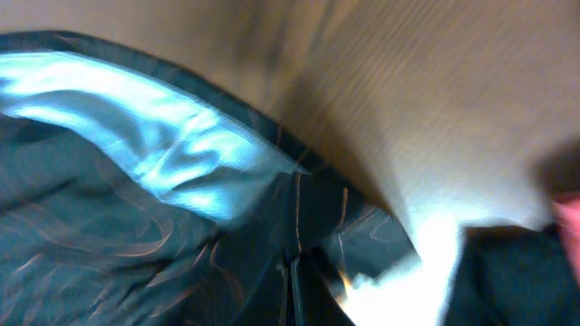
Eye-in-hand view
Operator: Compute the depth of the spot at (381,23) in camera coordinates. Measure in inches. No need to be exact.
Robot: 7 in
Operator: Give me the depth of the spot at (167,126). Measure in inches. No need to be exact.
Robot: 8 in
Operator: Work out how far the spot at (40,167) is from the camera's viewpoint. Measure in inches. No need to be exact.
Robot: 10 in
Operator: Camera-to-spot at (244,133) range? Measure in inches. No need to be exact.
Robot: 8 in
